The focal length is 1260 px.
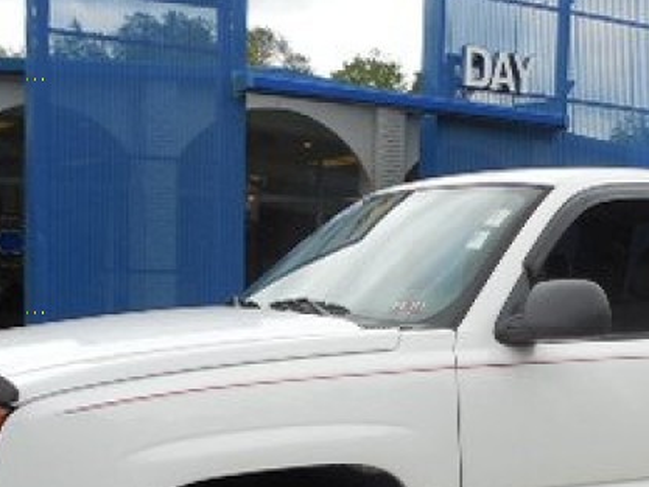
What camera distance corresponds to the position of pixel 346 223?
5.10 meters

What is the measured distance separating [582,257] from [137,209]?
33.1 feet

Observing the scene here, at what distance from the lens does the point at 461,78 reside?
16.1 meters

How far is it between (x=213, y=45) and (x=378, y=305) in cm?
1063

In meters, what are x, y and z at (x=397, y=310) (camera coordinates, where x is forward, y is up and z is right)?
(4.13, -0.22, 0.24)

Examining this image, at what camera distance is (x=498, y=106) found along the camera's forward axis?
53.0 feet

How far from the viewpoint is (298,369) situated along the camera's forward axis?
367 cm

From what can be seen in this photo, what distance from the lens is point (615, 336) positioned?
4210mm

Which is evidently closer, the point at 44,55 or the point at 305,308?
the point at 305,308

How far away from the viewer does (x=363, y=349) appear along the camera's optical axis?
3.78 meters

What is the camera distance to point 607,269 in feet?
14.6

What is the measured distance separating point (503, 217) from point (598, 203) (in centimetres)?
37

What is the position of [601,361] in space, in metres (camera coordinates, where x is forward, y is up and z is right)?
(4.10, -0.39, 0.92)

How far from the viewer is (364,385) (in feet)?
12.2

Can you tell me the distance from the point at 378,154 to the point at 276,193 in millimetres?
3645

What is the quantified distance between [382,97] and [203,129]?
2.43 meters

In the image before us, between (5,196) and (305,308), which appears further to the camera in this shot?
(5,196)

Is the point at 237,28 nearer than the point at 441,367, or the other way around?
the point at 441,367

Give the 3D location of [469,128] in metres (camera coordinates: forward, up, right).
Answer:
(16.20, 1.47, 1.85)

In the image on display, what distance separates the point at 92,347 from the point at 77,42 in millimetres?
10635

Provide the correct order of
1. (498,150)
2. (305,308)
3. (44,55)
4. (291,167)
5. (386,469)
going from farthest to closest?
(291,167), (498,150), (44,55), (305,308), (386,469)

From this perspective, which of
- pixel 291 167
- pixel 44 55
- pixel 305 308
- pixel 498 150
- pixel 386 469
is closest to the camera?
pixel 386 469

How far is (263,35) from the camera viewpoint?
69835 mm
